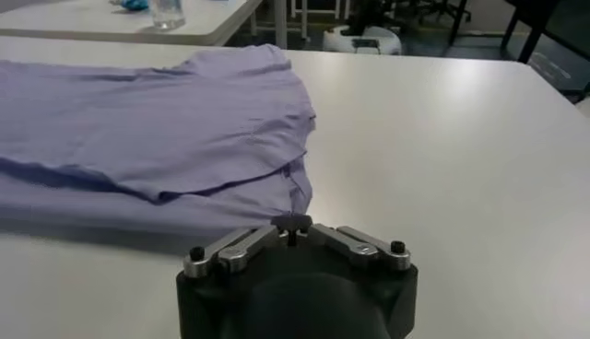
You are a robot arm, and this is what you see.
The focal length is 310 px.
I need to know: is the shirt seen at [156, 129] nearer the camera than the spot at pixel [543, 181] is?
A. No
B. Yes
A.
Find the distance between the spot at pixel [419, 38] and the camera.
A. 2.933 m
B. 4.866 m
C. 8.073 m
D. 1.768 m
A.
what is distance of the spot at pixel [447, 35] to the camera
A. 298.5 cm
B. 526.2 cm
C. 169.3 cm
A.
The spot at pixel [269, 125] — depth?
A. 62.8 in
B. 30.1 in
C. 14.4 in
C.
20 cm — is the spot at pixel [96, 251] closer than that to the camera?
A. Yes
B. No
B.
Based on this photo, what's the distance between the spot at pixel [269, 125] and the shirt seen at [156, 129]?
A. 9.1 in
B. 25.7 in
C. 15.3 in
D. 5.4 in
D.
